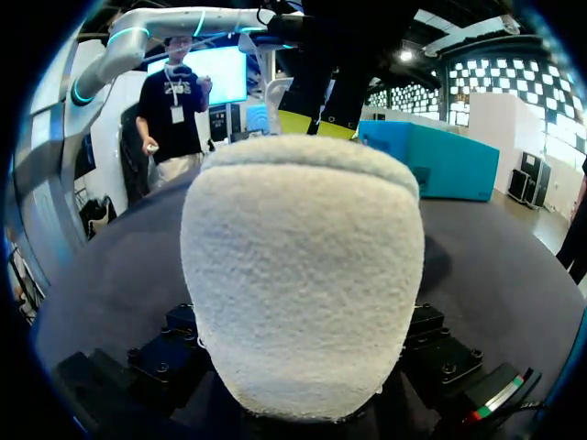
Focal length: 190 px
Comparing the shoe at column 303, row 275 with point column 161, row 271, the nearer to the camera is the shoe at column 303, row 275.
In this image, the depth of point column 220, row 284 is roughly 0.041 metres.
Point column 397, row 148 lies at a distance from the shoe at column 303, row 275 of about 0.372 metres.
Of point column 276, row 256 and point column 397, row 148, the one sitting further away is point column 397, row 148.
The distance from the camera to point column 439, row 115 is 4.150 metres.
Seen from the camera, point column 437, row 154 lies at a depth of 0.285 metres.
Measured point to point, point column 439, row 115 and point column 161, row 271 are 6.761 metres apart.
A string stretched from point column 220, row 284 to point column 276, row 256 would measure 0.016 metres.
